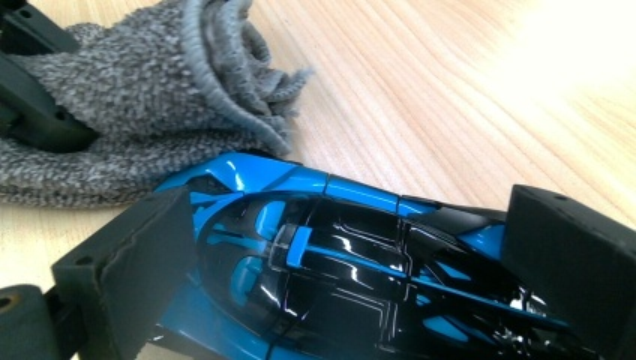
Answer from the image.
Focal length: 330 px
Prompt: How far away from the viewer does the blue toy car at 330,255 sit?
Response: That's 8.4cm.

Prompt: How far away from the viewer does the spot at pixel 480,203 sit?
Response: That's 13.2cm.

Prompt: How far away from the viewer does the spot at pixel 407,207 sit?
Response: That's 10.3cm.

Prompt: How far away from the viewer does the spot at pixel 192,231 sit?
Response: That's 8.3cm.

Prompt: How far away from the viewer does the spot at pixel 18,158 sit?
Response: That's 10.8cm.

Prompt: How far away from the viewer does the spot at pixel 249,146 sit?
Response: That's 11.7cm.

